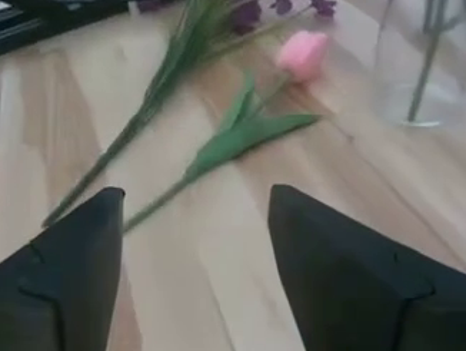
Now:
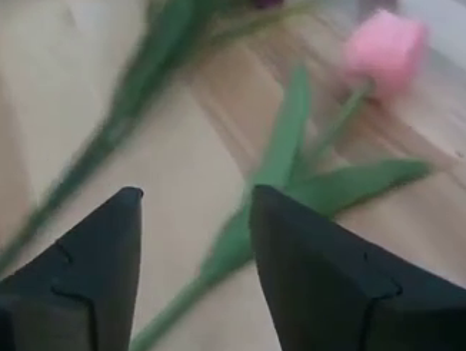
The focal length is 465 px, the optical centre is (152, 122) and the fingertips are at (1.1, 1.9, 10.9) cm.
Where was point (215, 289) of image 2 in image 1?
[193, 182]
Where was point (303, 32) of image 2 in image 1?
[265, 46]
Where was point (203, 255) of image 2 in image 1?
[187, 168]
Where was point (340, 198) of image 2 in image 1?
[259, 135]
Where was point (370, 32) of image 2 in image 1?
[291, 44]
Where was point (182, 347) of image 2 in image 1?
[175, 208]
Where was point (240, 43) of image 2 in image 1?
[224, 57]
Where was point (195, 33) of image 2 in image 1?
[194, 55]
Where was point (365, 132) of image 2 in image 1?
[288, 102]
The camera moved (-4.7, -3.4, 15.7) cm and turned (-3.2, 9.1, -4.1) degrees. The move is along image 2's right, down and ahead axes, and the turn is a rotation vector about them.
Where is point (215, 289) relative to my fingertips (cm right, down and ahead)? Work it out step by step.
In image 1: (193, 182)
Lens distortion: small
With the camera's turn undone = (193, 182) rotated by (3.2, -9.1, 4.1) degrees = (116, 156)
Shift in y = 156 - 289 = -133 px
Pixels from centre = 156 - 122 = 34 px
Depth = (focal length · move down - pixels from centre · move ahead) / shift = (465 · (-3.4) - 34 · 15.7) / (-133) = (-1581 - 533.8) / (-133) = -2114.8 / (-133) = 15.9 cm
Right of the camera = (x - centre x) · depth / focal length = (215 - 152) · 15.9 / 465 = 2.2 cm
Down from the camera = (y - centre y) · depth / focal length = (289 - 122) · 15.9 / 465 = 5.7 cm
From the fingertips = (right, down, depth) - fingertips = (2.2, 5.7, 15.9) - (1.1, 1.9, 10.9) = (1.1, 3.8, 5.0) cm
Between the fingers? no
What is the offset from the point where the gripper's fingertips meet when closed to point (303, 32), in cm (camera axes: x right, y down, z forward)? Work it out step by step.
In image 1: (265, 46)
Lens distortion: small
With the camera's turn undone = (265, 46) rotated by (3.2, -9.1, 4.1) degrees = (196, 27)
Shift in x = 196 - 303 = -107 px
Pixels from centre = 196 - 152 = 44 px
Depth = (focal length · move right - pixels from centre · move ahead) / shift = (465 · (-4.7) - 44 · 15.7) / (-107) = (-2185.5 - 690.8) / (-107) = -2876.3 / (-107) = 26.9 cm
Right of the camera = (x - centre x) · depth / focal length = (303 - 152) · 26.9 / 465 = 8.7 cm
Down from the camera = (y - centre y) · depth / focal length = (32 - 122) · 26.9 / 465 = -5.2 cm
From the fingertips = (right, down, depth) - fingertips = (8.7, -5.2, 26.9) - (1.1, 1.9, 10.9) = (7.6, -7.1, 16.0) cm
Between the fingers? no
